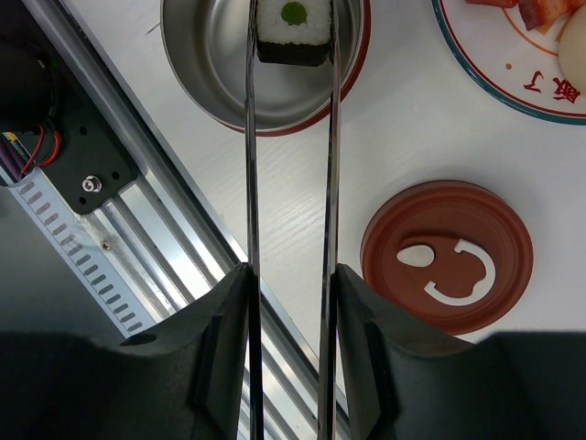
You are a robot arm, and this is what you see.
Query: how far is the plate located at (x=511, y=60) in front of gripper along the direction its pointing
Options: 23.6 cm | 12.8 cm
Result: 12.8 cm
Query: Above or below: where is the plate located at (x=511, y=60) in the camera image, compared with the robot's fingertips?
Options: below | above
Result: above
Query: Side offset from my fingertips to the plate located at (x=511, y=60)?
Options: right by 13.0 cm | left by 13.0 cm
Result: right by 13.0 cm
